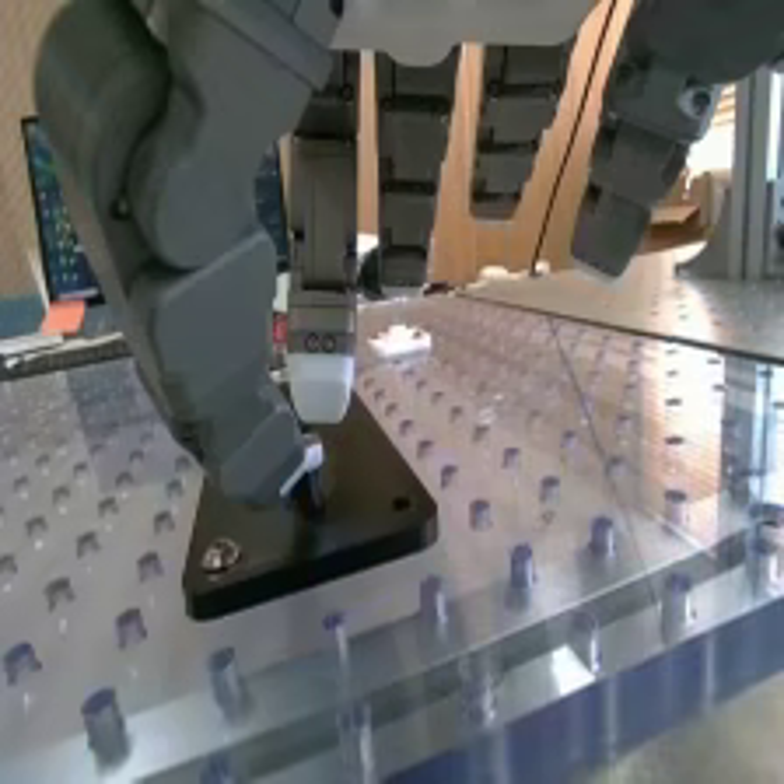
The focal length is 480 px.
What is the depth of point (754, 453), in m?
0.15
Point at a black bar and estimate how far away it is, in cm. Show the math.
Pixel: (358, 509)
Endpoints: (188, 592), (405, 463)
Size in the image = √((405 - 188)² + (592 - 463)²) = 252 px
Real size ≈ 7.2 cm
Depth = focal length · real size / size in the image = 480 · 7.2 / 252 = 13.7 cm
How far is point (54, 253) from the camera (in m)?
1.06
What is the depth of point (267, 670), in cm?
10.3
